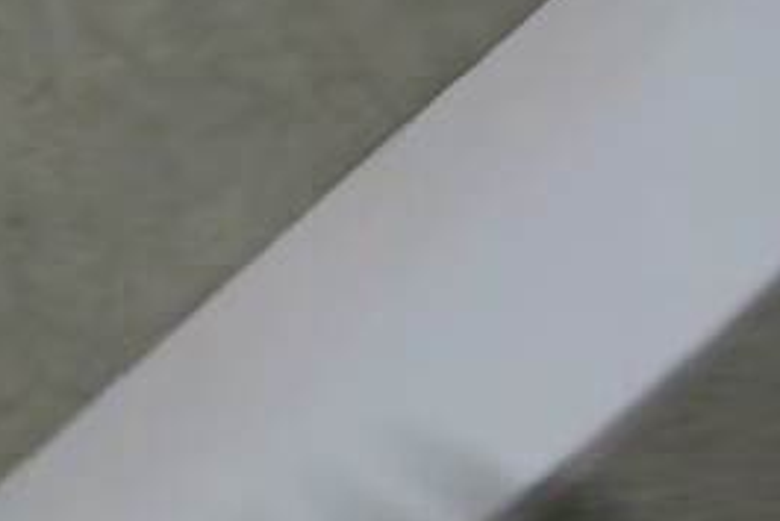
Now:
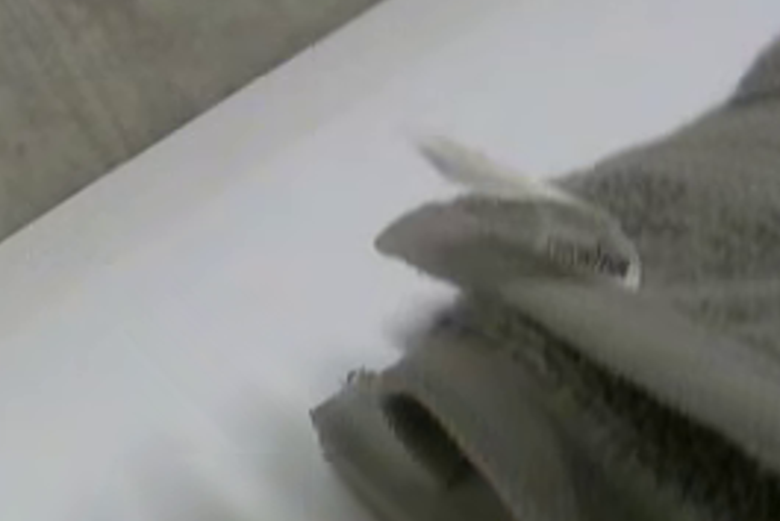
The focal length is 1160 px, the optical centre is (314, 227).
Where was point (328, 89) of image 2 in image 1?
[637, 2]
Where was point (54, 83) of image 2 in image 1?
[340, 44]
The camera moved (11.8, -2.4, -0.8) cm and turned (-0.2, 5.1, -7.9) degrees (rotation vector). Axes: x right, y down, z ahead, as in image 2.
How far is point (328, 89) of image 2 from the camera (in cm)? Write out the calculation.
Match in image 1: (637, 2)
Lens distortion: small
With the camera's turn undone = (637, 2) rotated by (0.2, -5.1, 7.9) degrees = (556, 41)
Disparity in x = 556 - 328 = 228 px
Pixels from centre = 556 - 314 = 242 px
Depth = (focal length * move right - pixels from centre * move ahead) / disparity = (1160 * 11.8 - 242 * (-0.8)) / 228 = (13688 - (-193.6)) / 228 = 13881.6 / 228 = 60.9 cm
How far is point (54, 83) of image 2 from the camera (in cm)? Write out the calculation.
Match in image 1: (340, 44)
Lens distortion: small
With the camera's turn undone = (340, 44) rotated by (0.2, -5.1, 7.9) degrees = (262, 38)
Disparity in x = 262 - 54 = 208 px
Pixels from centre = 262 - 314 = -52 px
Depth = (focal length * move right - pixels from centre * move ahead) / disparity = (1160 * 11.8 - (-52) * (-0.8)) / 208 = (13688 - 41.6) / 208 = 13646.4 / 208 = 65.6 cm
